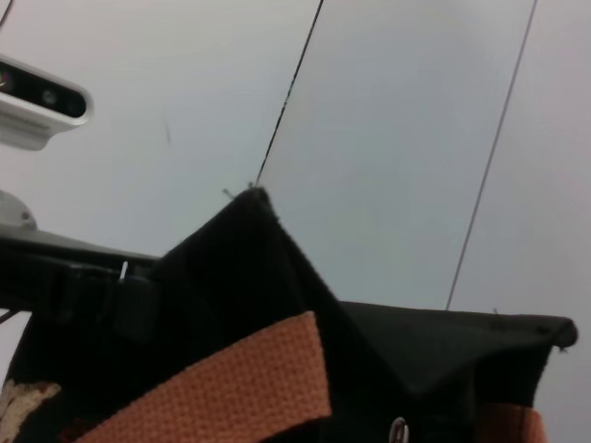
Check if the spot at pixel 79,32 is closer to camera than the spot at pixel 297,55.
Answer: Yes
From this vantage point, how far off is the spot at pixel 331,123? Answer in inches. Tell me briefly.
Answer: 30.4 in, roughly.
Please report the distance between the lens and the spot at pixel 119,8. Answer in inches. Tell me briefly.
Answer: 29.8 in from the camera.
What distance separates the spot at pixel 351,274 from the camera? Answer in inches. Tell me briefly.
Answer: That's 27.2 in.
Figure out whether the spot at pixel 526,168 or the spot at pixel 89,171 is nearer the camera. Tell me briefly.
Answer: That's the spot at pixel 526,168.
